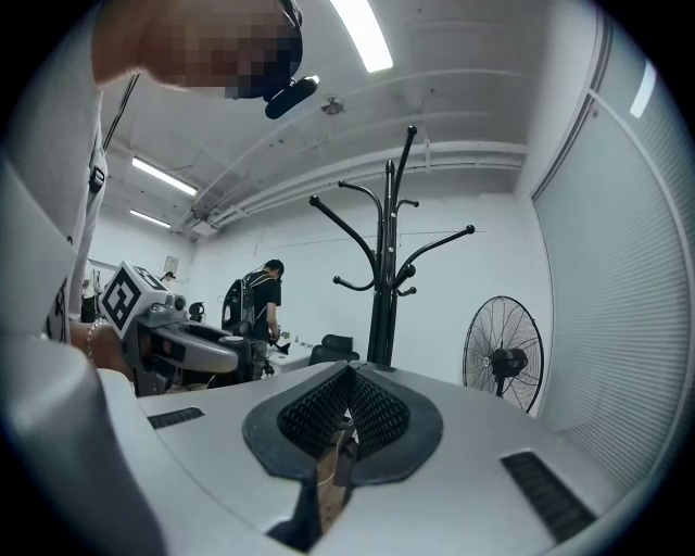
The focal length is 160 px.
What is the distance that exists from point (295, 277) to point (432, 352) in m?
1.79

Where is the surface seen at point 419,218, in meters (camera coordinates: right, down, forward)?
(0.761, -0.643, 1.652)

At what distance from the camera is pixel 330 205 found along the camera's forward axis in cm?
217.0

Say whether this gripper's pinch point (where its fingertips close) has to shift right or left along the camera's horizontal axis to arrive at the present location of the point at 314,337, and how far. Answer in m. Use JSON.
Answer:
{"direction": "left", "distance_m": 0.400}

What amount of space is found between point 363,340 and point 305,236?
155.5cm

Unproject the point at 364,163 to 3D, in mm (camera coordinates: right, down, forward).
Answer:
(150, -1165, 1473)

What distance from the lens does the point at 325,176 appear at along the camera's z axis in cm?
167.9

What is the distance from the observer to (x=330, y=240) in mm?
2029

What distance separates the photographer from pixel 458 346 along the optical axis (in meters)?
1.24

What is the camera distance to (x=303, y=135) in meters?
1.91

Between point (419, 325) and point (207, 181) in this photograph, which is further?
point (207, 181)

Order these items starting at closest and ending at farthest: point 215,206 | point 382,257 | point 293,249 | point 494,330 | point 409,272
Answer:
point 409,272 → point 382,257 → point 494,330 → point 293,249 → point 215,206

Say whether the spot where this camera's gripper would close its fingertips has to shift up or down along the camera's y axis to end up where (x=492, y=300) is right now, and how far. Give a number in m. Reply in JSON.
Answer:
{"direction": "down", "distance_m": 0.079}

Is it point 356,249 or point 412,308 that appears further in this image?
point 356,249

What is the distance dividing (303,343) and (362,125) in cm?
271.2

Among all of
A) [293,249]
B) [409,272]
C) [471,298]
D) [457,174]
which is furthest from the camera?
[293,249]

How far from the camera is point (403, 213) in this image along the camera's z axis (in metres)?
1.74

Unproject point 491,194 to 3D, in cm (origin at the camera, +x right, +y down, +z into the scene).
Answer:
(156.3, -91.7, 136.6)

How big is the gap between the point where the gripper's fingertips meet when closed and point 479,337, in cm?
107.3

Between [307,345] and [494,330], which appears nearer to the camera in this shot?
[494,330]

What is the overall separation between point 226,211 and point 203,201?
1.22 metres

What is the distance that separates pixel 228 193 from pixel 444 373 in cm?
429.9

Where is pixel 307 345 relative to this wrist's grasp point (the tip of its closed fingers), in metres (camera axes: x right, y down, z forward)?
(-0.484, 0.747, 1.719)

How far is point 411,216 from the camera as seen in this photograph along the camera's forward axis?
1695 mm

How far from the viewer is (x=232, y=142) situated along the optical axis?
185.8 cm

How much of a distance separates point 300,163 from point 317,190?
820 mm

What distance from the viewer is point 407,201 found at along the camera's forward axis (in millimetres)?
489
